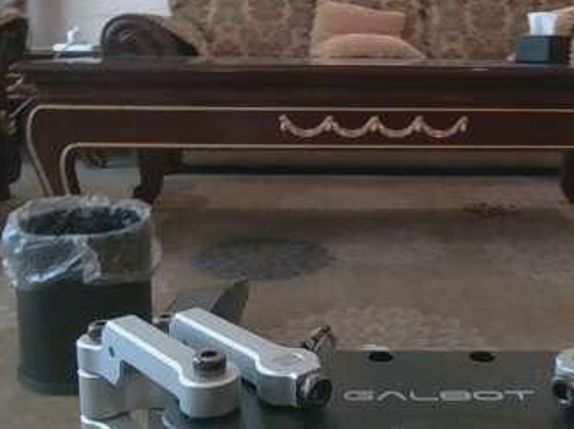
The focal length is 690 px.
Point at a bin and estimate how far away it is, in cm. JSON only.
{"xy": [81, 287], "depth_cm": 106.9}
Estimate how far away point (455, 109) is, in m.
1.685
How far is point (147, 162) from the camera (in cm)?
230.7
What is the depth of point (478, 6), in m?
3.420
